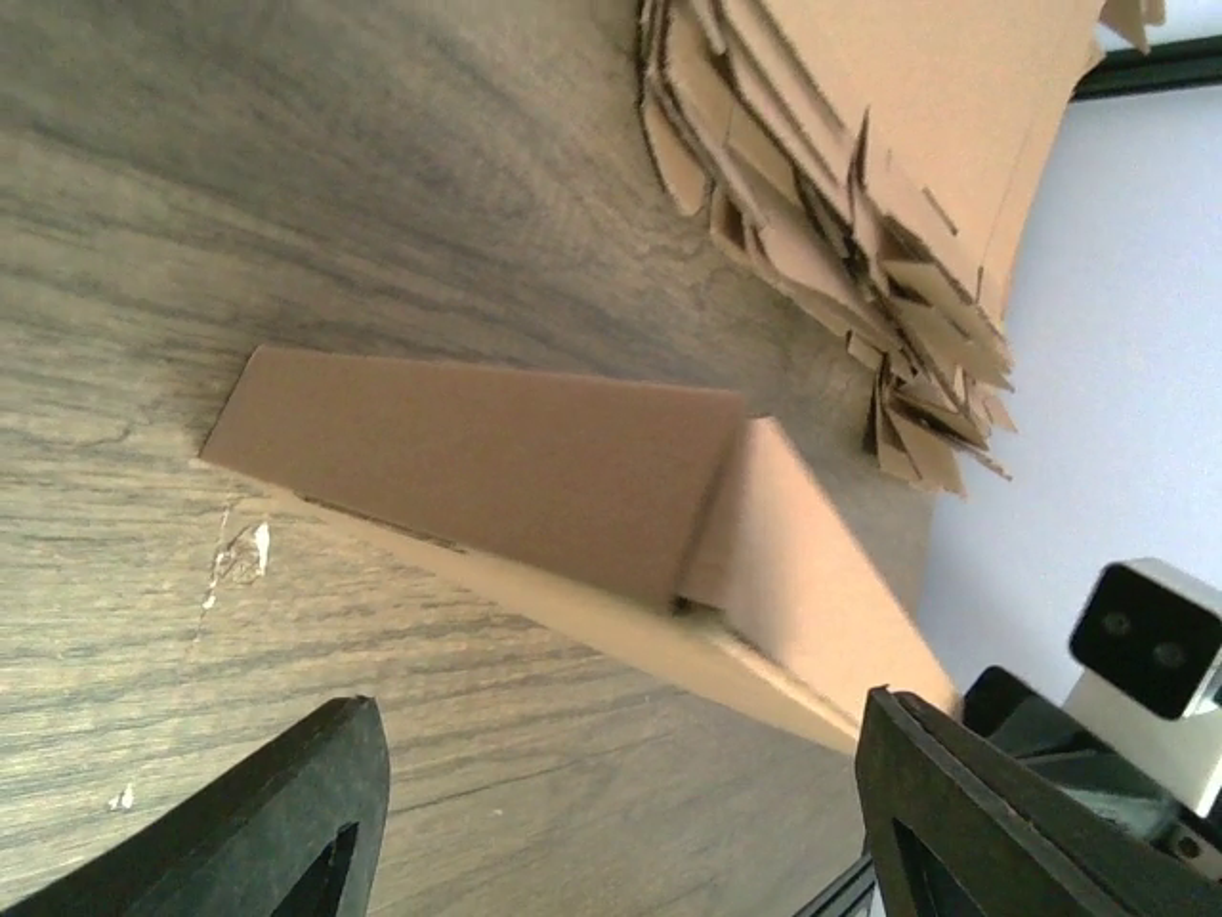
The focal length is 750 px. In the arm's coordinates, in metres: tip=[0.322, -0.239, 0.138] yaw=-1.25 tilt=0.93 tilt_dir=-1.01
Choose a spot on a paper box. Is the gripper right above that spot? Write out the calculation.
Paper box: pixel (638, 516)
Going straight down, the gripper lands at: (185, 541)
Error right in the picture ≈ 0.013 m
Error up in the picture ≈ 0.024 m
Picture right, in the arm's axes = (cos(yaw), sin(yaw)) = (cos(-1.25), sin(-1.25)) = (0.315, -0.949)
Picture up, in the arm's axes = (-sin(yaw), cos(yaw)) = (0.949, 0.315)
Move = error right × picture right + error up × picture up = 0.013 × (0.315, -0.949) + 0.024 × (0.949, 0.315) = (0.027, -0.005) m
New position = tip + move = (0.322, -0.239) + (0.027, -0.005) = (0.349, -0.244) m
Distance to move = √(0.027² + (-0.005)²) = 0.027 m
Lined up (within 0.02 m)? 0.027 ≥ 0.02, so no
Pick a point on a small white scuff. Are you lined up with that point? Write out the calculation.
Small white scuff: pixel (121, 803)
Going straight down, the gripper lands at: (185, 541)
Error right in the picture ≈ -0.022 m
Error up in the picture ≈ -0.058 m
Picture right, in the arm's axes = (cos(yaw), sin(yaw)) = (cos(-1.25), sin(-1.25)) = (0.315, -0.949)
Picture up, in the arm's axes = (-sin(yaw), cos(yaw)) = (0.949, 0.315)
Move = error right × picture right + error up × picture up = -0.022 × (0.315, -0.949) + (-0.058) × (0.949, 0.315) = (-0.062, 0.003) m
New position = tip + move = (0.322, -0.239) + (-0.062, 0.003) = (0.260, -0.236) m
Distance to move = √((-0.062)² + 0.003²) = 0.062 m
Lined up (within 0.02 m)? 0.062 ≥ 0.02, so no
